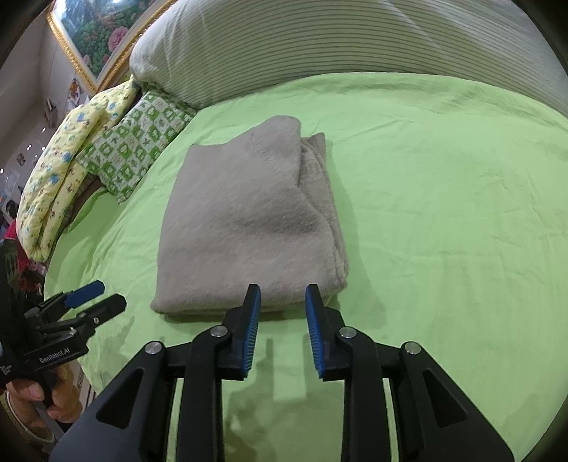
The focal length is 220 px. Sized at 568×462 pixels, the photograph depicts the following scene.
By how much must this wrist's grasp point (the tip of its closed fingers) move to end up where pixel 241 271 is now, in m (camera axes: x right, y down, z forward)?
(-0.037, -0.006, 0.059)

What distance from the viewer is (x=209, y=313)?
8.40 inches

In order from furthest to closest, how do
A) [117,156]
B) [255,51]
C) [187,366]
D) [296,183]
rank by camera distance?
[117,156]
[255,51]
[296,183]
[187,366]

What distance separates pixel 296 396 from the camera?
0.155 m

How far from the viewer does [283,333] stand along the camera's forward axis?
0.191 metres

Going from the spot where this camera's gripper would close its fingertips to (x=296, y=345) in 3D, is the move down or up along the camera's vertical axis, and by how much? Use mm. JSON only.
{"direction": "down", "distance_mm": 62}

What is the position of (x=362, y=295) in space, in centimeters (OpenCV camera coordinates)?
(7.3, 5.3, 18.3)

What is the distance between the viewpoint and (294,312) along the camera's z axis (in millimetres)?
198

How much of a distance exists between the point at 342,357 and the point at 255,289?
6.1cm

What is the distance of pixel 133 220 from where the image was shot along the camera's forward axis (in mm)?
413

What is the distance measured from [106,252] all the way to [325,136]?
1.756 feet

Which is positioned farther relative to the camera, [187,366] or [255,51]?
[255,51]

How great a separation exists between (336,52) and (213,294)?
467 millimetres

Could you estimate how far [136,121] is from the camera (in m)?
0.468

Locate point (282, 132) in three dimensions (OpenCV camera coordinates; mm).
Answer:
(1, -135, 262)

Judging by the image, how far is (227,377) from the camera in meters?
0.066

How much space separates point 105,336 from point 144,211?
0.903ft

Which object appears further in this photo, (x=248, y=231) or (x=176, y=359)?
(x=248, y=231)

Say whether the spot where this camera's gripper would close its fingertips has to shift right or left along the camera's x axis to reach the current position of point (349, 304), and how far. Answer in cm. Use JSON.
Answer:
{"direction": "right", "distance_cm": 5.9}

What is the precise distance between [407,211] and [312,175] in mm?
112

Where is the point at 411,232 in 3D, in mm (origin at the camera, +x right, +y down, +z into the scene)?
(135, -4, 199)

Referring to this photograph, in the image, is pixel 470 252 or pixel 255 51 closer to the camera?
pixel 470 252

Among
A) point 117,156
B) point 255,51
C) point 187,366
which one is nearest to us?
point 187,366

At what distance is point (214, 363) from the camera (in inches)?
2.49

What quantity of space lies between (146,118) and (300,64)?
452 millimetres

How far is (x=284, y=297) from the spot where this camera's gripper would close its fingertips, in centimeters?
4.2

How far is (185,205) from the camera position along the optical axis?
250mm
